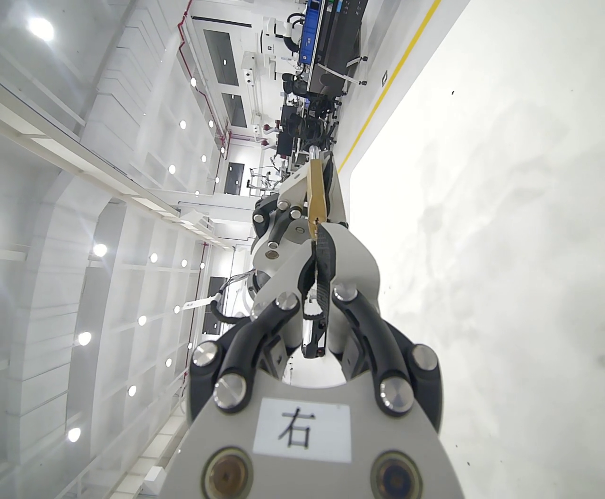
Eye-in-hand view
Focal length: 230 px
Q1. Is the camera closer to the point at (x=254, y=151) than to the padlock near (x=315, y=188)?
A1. No

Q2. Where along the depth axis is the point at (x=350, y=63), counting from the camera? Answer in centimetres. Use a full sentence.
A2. The point at (x=350, y=63) appears at a camera distance of 267.3 centimetres.

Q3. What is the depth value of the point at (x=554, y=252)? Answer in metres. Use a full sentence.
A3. From where the picture was taken, the point at (x=554, y=252) is about 0.156 metres away.

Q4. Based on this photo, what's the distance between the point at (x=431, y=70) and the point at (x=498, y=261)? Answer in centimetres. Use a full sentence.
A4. Taking depth into account, the point at (x=431, y=70) and the point at (x=498, y=261) are 29.3 centimetres apart.

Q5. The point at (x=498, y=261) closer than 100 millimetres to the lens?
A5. No

